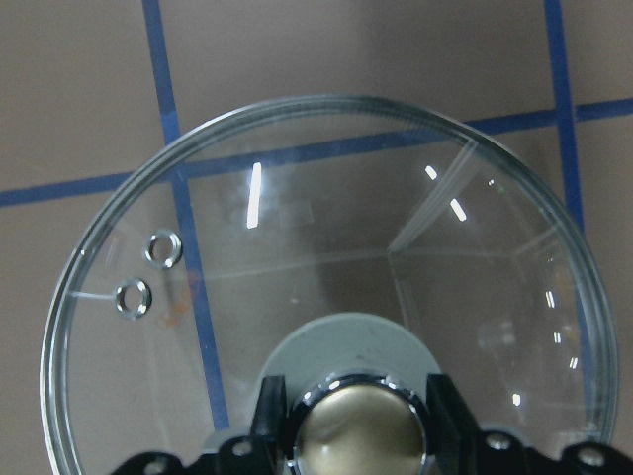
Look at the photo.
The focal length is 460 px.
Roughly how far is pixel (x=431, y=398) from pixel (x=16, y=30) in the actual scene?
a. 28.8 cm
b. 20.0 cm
a.
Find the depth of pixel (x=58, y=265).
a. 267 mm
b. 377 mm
a.
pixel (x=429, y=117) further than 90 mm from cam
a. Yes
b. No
a.
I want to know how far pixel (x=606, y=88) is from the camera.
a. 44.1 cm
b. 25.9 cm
b.
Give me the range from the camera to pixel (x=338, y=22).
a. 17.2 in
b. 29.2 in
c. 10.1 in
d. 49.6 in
c.
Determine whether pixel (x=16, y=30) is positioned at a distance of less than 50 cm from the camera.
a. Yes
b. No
a.
